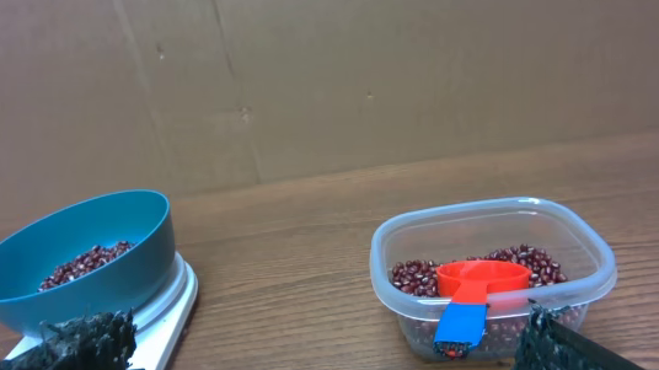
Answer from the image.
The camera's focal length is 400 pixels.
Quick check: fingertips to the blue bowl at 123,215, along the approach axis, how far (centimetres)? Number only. 30.4
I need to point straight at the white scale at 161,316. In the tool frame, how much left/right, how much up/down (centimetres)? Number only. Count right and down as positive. [-15.0, 18.1]
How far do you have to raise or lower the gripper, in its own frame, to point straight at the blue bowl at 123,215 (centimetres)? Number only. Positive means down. 13.5
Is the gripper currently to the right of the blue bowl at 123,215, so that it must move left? yes
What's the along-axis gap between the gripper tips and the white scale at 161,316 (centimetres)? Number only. 20.2
